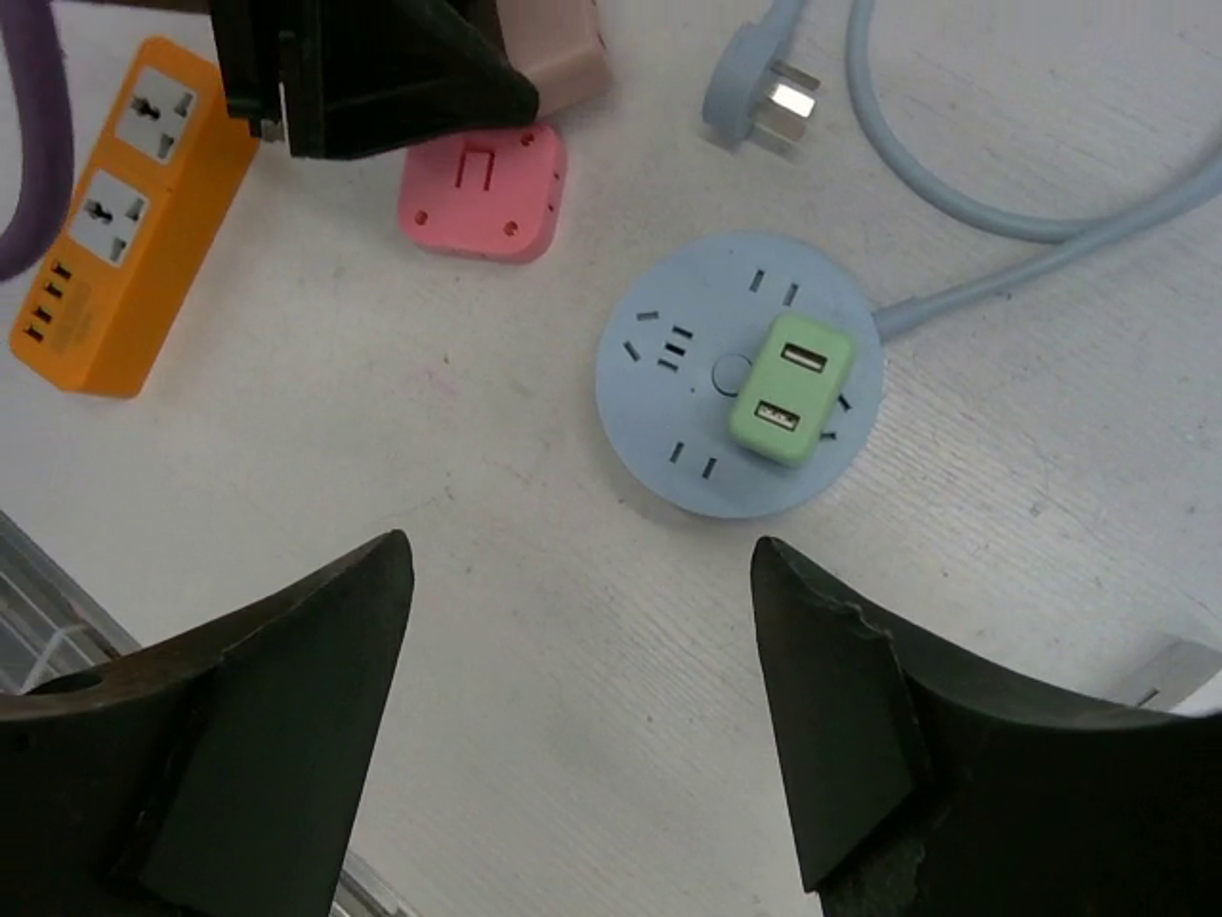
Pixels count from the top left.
In reality, the larger of the plug at pixel [799, 373] and the round blue socket at pixel [684, 335] is the round blue socket.
the location of the plug at pixel [799, 373] relative to the round blue socket at pixel [684, 335], in camera left/right, up/down, forward/back: 1.1 inches right, 0.8 inches down and 2.1 inches back
